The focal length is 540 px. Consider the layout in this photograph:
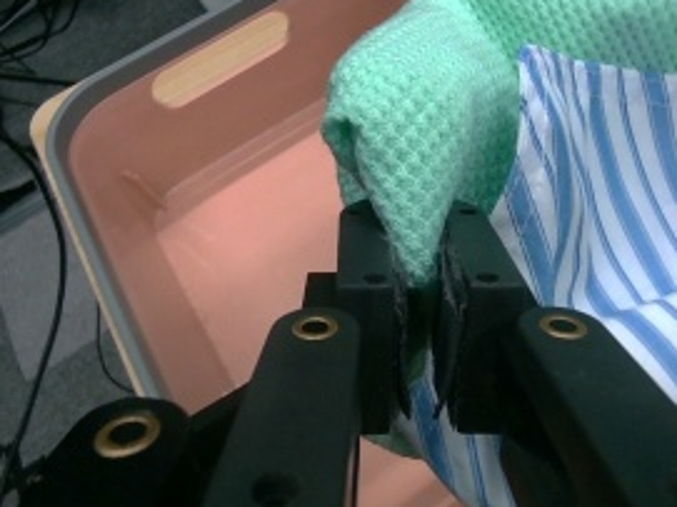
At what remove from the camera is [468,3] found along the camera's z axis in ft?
0.381

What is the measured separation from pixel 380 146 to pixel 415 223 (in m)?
0.015

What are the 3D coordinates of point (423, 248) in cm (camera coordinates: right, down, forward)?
(1.6, -0.1, 9.8)

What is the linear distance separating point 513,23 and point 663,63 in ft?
0.113

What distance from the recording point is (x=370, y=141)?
0.095 meters

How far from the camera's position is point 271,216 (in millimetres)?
319

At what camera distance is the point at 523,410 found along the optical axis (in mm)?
75

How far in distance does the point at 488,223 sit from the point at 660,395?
46mm

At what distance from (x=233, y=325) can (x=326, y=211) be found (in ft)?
0.270

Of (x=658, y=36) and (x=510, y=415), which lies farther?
(x=658, y=36)

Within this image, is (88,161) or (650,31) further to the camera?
(88,161)

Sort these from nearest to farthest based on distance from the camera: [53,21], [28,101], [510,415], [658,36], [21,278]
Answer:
[510,415] → [658,36] → [21,278] → [28,101] → [53,21]

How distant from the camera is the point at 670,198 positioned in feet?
0.361

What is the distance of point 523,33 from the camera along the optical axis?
0.370ft

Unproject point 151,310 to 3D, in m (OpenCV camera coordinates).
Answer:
(-0.081, 0.025, 0.240)

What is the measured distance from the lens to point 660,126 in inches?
4.30

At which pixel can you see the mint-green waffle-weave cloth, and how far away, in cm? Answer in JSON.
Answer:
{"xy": [568, 11], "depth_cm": 11.6}

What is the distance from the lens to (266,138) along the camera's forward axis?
34.3cm
